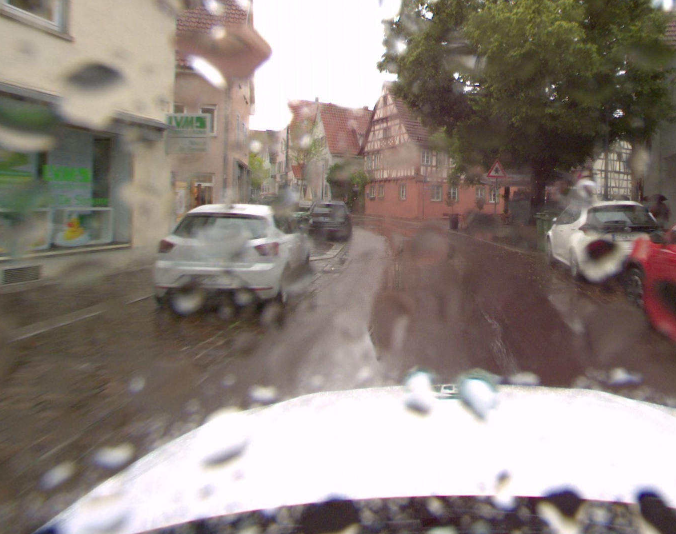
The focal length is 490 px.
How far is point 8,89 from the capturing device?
779 cm

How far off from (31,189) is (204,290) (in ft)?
14.1

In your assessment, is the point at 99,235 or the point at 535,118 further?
the point at 535,118

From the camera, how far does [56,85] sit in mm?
8787

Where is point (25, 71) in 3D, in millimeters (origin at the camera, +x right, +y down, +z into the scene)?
(-4603, -3001, 8323)

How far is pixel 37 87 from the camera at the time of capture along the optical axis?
8.50 metres

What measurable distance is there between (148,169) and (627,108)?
41.4ft

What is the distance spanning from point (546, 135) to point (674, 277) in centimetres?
1261

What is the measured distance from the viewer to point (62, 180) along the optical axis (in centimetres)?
963

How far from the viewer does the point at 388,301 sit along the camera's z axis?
24.7 feet

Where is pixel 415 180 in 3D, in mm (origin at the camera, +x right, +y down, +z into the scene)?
(5834, -6234, 34940)

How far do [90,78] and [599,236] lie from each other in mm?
9480

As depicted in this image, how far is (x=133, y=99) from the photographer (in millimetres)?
10299

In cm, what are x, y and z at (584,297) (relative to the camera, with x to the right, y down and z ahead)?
(435, 57, 797)

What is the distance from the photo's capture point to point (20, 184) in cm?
855

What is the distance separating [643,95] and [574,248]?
6806mm

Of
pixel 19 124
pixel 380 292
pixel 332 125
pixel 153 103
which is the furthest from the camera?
pixel 332 125

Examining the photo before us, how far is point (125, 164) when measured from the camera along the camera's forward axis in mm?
10527

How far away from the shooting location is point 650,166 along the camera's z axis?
1681 centimetres

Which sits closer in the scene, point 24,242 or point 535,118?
point 24,242

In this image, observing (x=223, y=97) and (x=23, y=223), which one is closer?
(x=23, y=223)

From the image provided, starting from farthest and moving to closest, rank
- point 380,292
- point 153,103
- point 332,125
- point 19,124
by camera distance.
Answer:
point 332,125
point 153,103
point 19,124
point 380,292

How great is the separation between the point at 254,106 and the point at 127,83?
19924 mm
